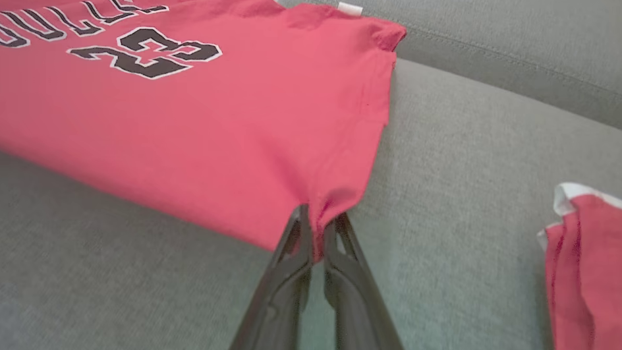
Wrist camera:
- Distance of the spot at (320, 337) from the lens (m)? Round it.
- I'd say 0.14 metres.
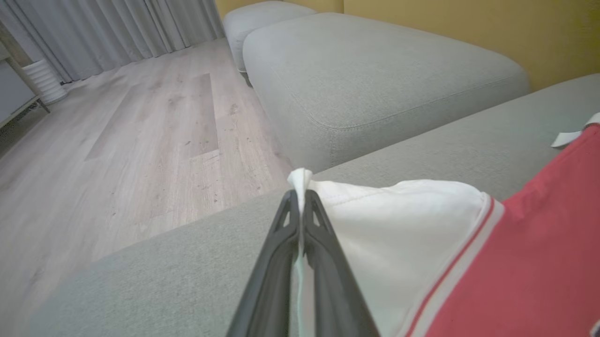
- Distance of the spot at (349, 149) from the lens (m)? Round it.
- I'd say 0.44 metres.
